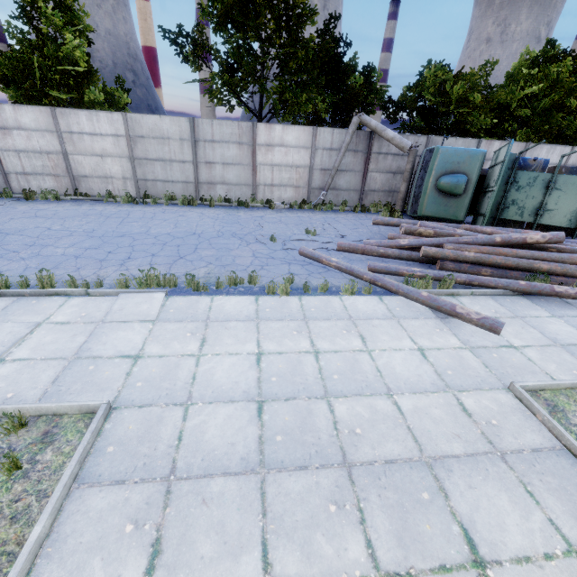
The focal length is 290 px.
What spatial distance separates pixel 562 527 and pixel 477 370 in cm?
231

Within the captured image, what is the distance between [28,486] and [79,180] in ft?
49.4

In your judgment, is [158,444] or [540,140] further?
[540,140]

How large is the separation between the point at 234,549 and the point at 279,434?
4.07ft

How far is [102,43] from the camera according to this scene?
6788 centimetres

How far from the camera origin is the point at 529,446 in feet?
12.4

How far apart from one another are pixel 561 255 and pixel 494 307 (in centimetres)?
317

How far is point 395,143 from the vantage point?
45.1 feet

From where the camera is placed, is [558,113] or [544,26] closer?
[558,113]

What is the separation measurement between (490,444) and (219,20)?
17.1 meters

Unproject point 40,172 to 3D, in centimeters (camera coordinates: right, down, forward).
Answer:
(-1171, -546, 1360)

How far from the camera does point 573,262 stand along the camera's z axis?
8.02 metres

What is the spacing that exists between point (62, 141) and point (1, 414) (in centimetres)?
1416

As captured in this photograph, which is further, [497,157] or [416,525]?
[497,157]

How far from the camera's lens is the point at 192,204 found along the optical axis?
546 inches

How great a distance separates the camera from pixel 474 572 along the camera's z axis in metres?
2.64

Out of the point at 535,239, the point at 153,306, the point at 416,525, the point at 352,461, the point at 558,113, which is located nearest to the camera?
the point at 416,525

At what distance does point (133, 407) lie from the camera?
394 centimetres

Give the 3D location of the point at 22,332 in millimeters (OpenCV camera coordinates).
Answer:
(-4689, 770, 5078)

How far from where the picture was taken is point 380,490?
3195 millimetres

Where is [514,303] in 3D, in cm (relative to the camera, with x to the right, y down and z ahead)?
(569, 37, 727)

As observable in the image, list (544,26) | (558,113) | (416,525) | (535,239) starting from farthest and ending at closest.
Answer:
(544,26) → (558,113) → (535,239) → (416,525)

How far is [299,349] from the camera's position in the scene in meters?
5.20
